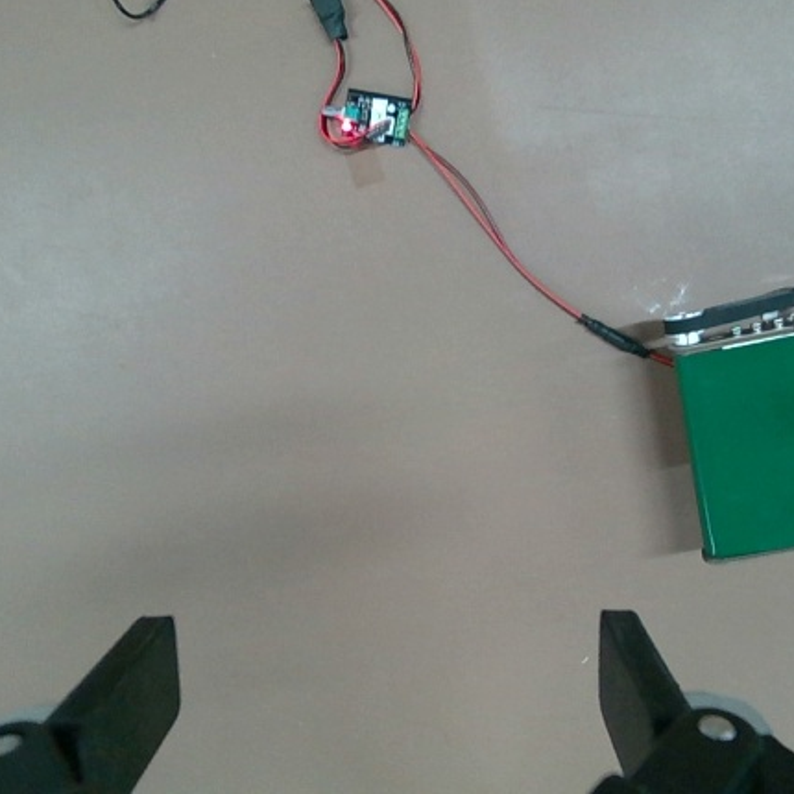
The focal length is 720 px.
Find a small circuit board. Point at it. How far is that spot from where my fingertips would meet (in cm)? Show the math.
Where the fingertips would meet: at (392, 629), depth ~ 16.4 cm
Small circuit board: at (372, 115), depth ~ 52.7 cm
Forward = object depth - fingertip depth = 52.7 - 16.4 = 36.3 cm
Right of the fingertips ~ -3.8 cm
Down from the fingertips ~ -24.2 cm
Distance = sqrt(forward**2 + right**2 + down**2) = sqrt(36.3**2 + (-3.8)**2 + (-24.2)**2) = 43.8 cm
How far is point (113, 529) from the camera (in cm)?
59.6
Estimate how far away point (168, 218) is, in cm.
55.6
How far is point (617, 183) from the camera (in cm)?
53.5
